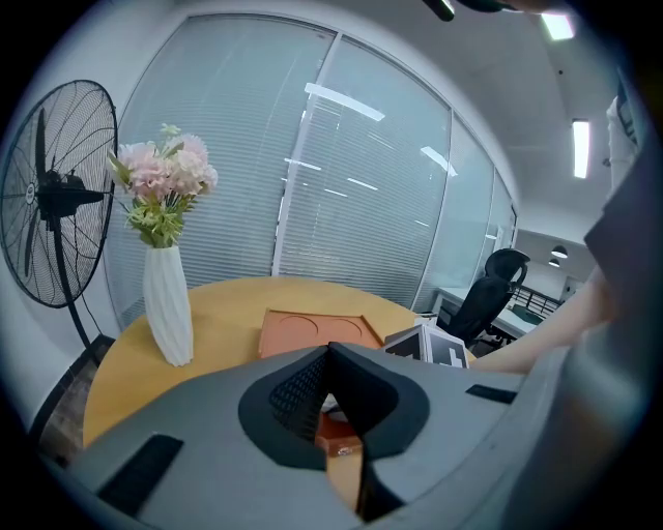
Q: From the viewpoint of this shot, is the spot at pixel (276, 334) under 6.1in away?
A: no
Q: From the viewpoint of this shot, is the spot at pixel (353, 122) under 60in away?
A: yes
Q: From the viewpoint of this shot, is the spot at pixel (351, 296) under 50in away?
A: yes
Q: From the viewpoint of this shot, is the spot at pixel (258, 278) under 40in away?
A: yes
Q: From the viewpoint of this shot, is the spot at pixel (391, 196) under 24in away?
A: no
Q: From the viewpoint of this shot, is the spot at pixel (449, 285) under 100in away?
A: yes
